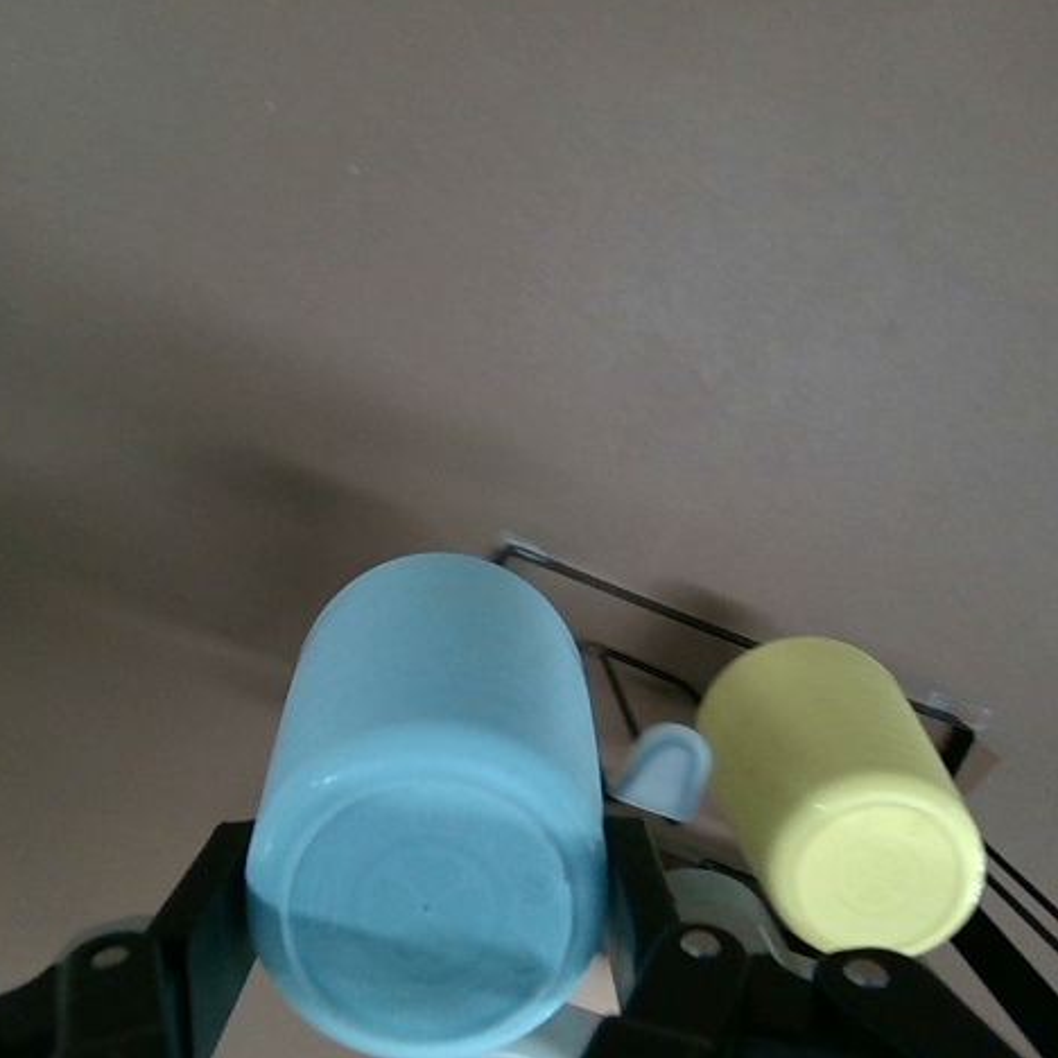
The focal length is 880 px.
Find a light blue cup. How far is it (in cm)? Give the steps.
Pixel: (428, 866)
Edge pixels: (261, 807), (600, 807)
Size in pixels = 600 − 261 = 339 px
Real size ≈ 5.5 cm
Depth = focal length × real size ÷ size in pixels = 880 × 5.5 ÷ 339 = 14.3 cm
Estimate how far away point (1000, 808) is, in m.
0.416
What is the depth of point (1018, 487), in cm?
38.0
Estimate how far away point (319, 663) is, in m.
0.178
